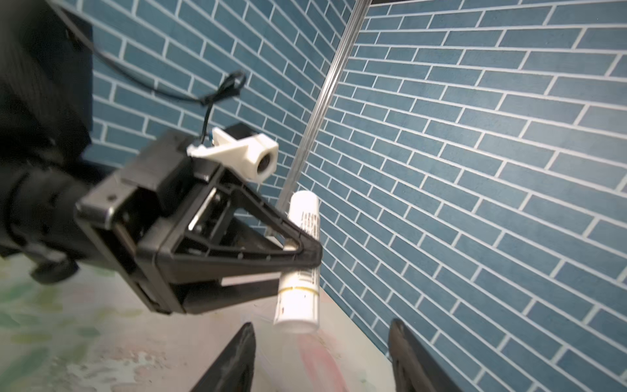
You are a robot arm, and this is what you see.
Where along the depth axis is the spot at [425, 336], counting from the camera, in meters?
0.518 meters

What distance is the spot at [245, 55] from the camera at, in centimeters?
58.8 centimeters

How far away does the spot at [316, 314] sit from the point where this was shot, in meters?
0.122 meters

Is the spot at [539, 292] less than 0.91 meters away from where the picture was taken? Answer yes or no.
yes

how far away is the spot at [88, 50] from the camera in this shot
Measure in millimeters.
126 millimeters

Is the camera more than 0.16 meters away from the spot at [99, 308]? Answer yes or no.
yes

